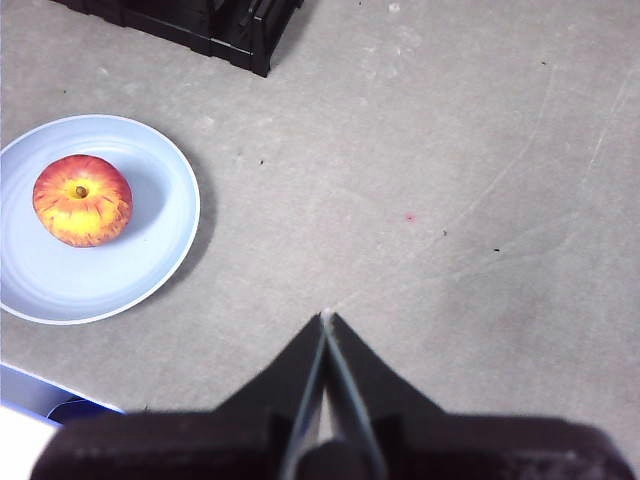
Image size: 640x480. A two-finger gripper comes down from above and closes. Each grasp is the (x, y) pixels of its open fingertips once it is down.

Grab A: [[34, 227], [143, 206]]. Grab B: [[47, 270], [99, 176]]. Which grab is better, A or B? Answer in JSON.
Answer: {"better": "A", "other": "finger_hits_object"}

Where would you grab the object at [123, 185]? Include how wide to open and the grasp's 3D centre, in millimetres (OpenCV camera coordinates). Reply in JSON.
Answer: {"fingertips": [[44, 241], [131, 171]], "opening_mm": 90, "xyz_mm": [-202, -28, 384]}

